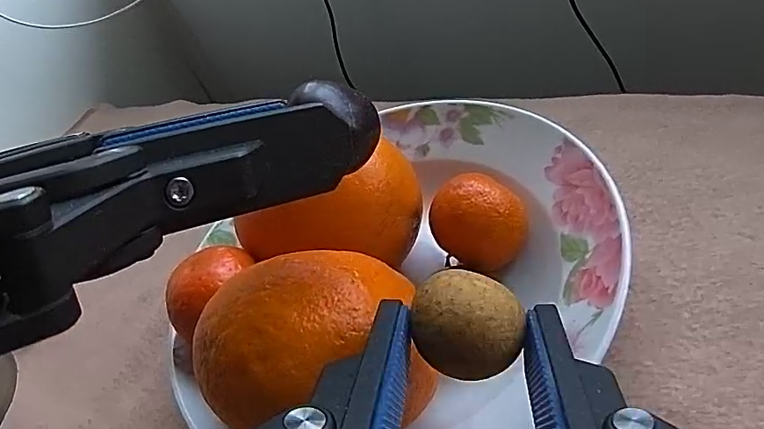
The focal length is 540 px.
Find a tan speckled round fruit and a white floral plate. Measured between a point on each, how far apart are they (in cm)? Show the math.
Tan speckled round fruit: pixel (469, 323), depth ≈ 11.0 cm
White floral plate: pixel (572, 263), depth ≈ 17.8 cm
Offset in the image plane ≈ 3.6 cm
Depth offset = 17.8 − 11.0 = 6.8 cm
Distance = √(offset in the image plane² + depth offset²) = √(3.6² + 6.8²) = 7.7 cm
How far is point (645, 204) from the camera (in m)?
0.214
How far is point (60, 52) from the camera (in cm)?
44.4
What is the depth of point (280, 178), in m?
0.102
